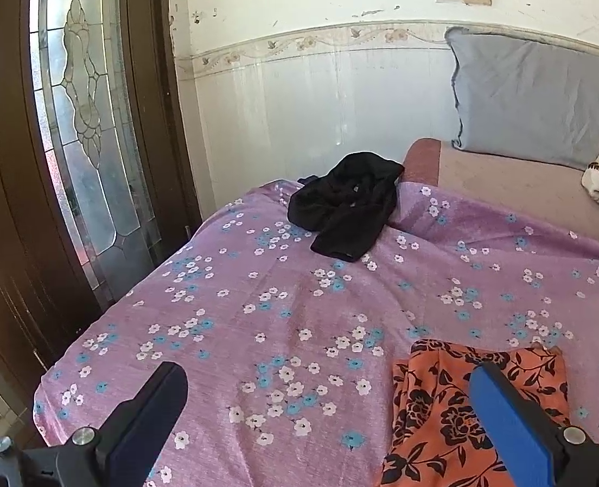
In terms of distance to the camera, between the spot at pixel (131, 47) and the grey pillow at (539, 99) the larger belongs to the spot at pixel (131, 47).
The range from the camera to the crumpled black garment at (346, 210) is 79.1 cm.
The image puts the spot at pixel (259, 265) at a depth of 75.4 cm.
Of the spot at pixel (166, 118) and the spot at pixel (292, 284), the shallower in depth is the spot at pixel (292, 284).
